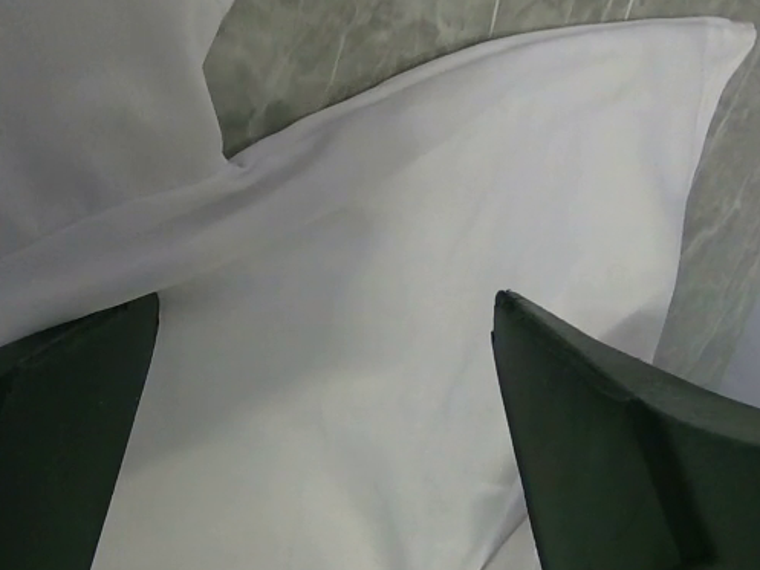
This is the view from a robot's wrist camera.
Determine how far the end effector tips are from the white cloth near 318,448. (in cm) Around 9.6 centimeters.
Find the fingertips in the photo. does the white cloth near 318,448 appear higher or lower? Lower.
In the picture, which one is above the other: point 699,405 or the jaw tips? The jaw tips.
